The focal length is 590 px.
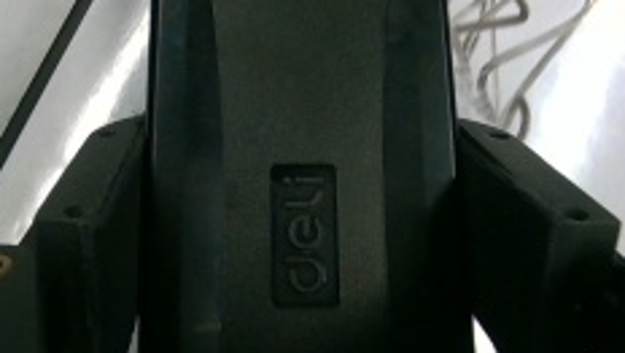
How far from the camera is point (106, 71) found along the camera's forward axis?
122 millimetres

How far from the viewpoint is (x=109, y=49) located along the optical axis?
122mm

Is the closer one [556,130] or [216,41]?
[216,41]

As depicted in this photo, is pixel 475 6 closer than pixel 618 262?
No

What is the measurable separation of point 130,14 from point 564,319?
101mm

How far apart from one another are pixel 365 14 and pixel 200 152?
0.031m

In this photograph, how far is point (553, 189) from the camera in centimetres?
7.4

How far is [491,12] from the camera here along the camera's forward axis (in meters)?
0.130

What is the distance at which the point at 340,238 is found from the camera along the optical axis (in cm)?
8.0

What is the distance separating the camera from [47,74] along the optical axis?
0.121 metres

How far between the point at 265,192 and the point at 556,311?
0.122ft

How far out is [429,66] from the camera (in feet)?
0.279

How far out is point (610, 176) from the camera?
0.127 metres

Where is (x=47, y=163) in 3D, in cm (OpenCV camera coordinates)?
(-5.6, -0.3, 11.8)

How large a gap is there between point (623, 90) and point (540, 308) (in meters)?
0.078

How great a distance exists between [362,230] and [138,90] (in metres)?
0.065

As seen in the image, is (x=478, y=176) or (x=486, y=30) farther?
(x=486, y=30)

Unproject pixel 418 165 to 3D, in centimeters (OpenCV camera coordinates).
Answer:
(1.4, -0.2, 8.3)

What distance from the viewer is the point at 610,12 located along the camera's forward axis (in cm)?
13.2

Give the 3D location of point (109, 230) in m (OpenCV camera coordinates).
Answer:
(-0.024, 0.006, 0.068)
